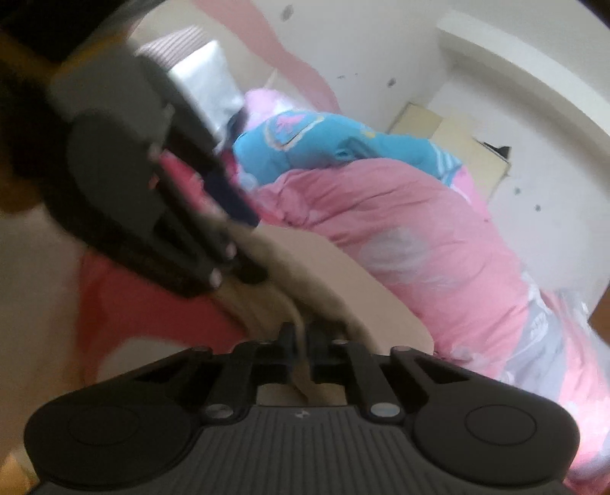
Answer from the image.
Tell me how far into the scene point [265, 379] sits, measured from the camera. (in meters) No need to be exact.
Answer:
0.09 meters
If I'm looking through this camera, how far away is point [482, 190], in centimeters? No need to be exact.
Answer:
224 centimeters
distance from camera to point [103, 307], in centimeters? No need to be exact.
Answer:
16 centimeters
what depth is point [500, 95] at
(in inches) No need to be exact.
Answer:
90 inches
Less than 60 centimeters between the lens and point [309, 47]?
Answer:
no
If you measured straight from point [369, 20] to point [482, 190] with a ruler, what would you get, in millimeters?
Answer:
1797 millimeters
